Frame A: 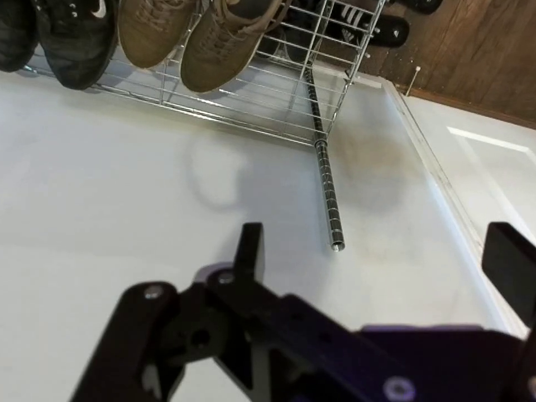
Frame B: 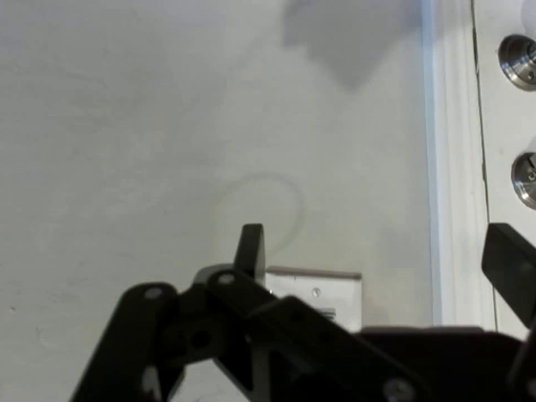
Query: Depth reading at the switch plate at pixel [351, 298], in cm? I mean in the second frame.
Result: The switch plate at pixel [351, 298] appears at a camera distance of 32.0 cm.
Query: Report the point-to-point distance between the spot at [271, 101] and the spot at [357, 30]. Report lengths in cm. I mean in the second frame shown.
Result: Taking depth into account, the spot at [271, 101] and the spot at [357, 30] are 11.9 cm apart.
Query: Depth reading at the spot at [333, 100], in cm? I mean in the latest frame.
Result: The distance between the lens and the spot at [333, 100] is 36.4 cm.
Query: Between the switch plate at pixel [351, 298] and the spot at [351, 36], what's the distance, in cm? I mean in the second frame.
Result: The actual distance between the switch plate at pixel [351, 298] and the spot at [351, 36] is close to 24.3 cm.
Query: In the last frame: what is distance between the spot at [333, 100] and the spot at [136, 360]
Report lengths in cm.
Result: The distance of the spot at [333, 100] from the spot at [136, 360] is about 31.5 cm.
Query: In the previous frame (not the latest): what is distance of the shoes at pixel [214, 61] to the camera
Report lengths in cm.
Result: The distance between the camera and the shoes at pixel [214, 61] comes out to 77.3 cm.
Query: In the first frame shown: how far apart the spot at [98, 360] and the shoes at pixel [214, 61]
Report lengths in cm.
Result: Going straight from the spot at [98, 360] to the shoes at pixel [214, 61] covers 74.7 cm.
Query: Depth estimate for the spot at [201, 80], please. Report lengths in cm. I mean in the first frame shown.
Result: The spot at [201, 80] appears at a camera distance of 80.6 cm.
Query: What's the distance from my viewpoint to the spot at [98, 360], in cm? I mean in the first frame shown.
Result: The depth of the spot at [98, 360] is 8.8 cm.
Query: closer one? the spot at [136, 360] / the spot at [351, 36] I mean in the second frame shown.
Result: Depth-wise, of the spot at [136, 360] and the spot at [351, 36], the nearer is the spot at [136, 360].
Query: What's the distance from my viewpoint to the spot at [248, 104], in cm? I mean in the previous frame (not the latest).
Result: The spot at [248, 104] sits 96.9 cm from the camera.
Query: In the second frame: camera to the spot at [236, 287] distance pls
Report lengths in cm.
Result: From the lens, the spot at [236, 287] is about 11.3 cm away.
